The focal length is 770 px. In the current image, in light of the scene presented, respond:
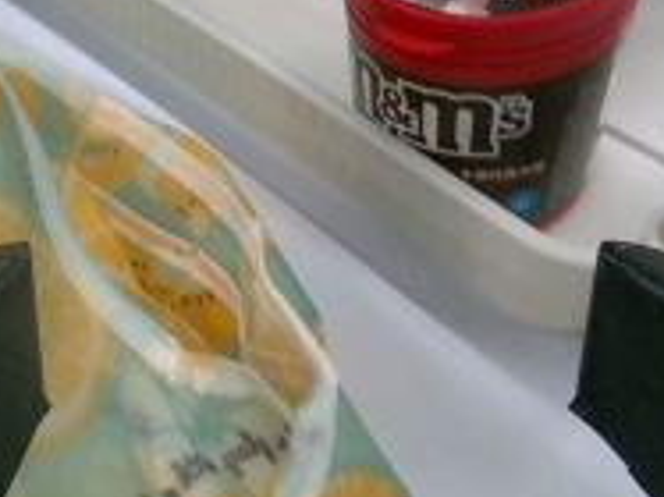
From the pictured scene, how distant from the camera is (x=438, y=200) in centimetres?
18.4

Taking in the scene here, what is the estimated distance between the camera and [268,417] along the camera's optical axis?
0.477 ft

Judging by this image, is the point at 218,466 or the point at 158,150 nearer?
the point at 218,466

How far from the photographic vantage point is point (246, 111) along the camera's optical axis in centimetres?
23.4

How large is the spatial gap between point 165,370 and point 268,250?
0.032 metres

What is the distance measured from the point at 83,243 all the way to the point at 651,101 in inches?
6.73

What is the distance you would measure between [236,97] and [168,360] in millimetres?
107

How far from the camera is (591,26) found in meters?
0.159

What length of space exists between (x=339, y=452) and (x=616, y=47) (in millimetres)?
108

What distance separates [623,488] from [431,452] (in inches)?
1.65

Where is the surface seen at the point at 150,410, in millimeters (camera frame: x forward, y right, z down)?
(142, -34, 31)

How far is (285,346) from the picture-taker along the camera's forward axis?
145mm

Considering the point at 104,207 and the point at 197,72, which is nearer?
the point at 104,207

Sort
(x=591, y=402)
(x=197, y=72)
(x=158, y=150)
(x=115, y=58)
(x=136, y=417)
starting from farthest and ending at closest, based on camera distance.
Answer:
(x=115, y=58) → (x=197, y=72) → (x=158, y=150) → (x=136, y=417) → (x=591, y=402)

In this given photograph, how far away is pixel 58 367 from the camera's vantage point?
0.139 m

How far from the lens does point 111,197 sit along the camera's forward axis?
197mm

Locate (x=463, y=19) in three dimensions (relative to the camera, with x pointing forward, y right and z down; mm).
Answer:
(154, 25, -45)

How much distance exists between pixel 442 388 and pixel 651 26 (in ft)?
0.475

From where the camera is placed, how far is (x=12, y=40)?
0.284 meters

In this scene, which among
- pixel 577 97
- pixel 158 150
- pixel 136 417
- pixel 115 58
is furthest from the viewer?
pixel 115 58

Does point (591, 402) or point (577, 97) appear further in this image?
point (577, 97)

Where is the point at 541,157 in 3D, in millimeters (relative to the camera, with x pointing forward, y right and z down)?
(185, 48, -21)

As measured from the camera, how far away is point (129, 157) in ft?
0.649
